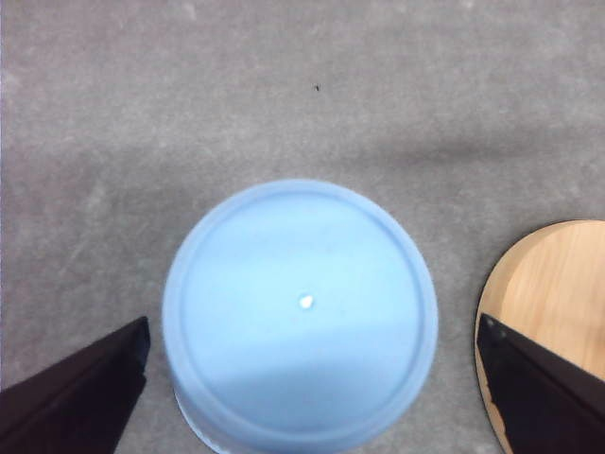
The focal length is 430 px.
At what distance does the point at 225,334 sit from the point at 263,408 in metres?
0.016

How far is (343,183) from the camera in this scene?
0.752 feet

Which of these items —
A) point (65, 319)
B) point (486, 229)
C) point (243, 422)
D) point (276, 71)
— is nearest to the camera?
point (243, 422)

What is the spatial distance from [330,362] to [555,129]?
24.6 cm

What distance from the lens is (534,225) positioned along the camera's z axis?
23.7cm

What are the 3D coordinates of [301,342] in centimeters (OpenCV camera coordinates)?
(-0.3, 2.3, 8.6)

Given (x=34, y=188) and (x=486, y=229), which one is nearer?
(x=34, y=188)

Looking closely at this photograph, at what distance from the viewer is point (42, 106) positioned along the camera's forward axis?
8.71 inches

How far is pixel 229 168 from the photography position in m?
0.223

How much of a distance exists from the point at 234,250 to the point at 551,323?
17.5 centimetres

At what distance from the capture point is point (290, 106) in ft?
0.800

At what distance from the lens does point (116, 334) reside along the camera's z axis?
0.109 metres

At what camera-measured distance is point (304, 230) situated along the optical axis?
0.095 metres

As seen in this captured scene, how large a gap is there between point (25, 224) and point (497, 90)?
10.67 inches

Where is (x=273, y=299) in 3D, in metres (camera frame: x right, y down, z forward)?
(-0.008, 0.015, 0.088)

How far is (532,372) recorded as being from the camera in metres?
0.094

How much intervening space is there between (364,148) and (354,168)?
1.4 cm

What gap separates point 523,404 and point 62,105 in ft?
0.788

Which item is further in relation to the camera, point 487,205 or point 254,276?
point 487,205

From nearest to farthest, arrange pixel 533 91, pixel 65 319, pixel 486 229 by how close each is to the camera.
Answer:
pixel 65 319, pixel 486 229, pixel 533 91

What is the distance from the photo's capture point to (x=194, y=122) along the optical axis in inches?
9.08

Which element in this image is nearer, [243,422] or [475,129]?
[243,422]

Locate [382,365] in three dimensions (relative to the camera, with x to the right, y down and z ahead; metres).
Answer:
(0.014, 0.028, 0.087)
